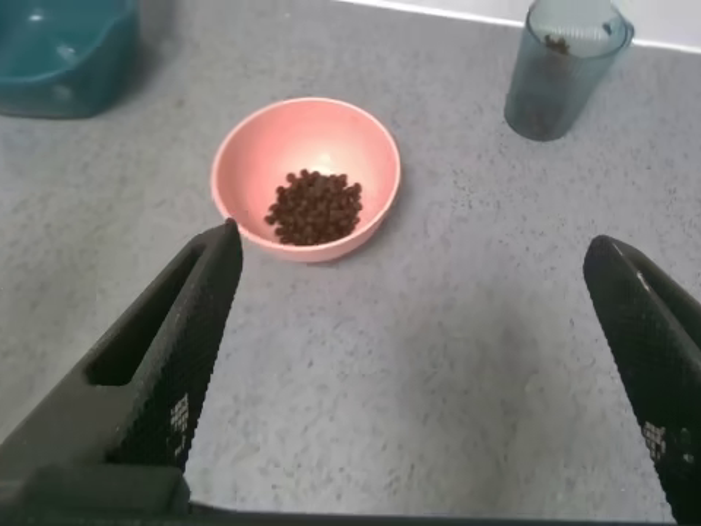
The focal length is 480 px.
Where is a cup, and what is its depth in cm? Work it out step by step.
Pixel: (562, 66)
Edge pixels: (517, 57), (602, 77)
Size in the image = sqrt((602 - 517)^2 + (77 - 57)^2) = 87 px
Real size: about 7.4 cm
Depth = focal length * real size / size in the image = 480 * 7.4 / 87 = 40.8 cm
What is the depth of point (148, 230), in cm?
43.3
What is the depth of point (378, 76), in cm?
52.0
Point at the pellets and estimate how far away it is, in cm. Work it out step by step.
Pixel: (316, 208)
Edge pixels: (269, 207), (361, 207)
Size in the image = 361 - 269 = 92 px
Real size: about 8.3 cm
Depth = focal length * real size / size in the image = 480 * 8.3 / 92 = 43.3 cm
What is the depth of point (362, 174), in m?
0.426
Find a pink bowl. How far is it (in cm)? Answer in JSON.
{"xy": [304, 139], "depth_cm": 43.0}
